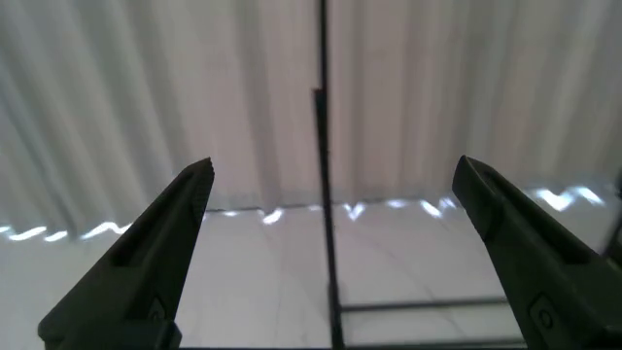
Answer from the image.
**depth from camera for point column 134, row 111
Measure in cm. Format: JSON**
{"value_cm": 130.5}

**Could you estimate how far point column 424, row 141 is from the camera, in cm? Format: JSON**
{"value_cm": 144.6}

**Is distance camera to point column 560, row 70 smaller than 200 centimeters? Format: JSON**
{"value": true}

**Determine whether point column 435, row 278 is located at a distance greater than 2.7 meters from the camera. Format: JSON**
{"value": false}

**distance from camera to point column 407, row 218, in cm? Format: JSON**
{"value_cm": 148.6}

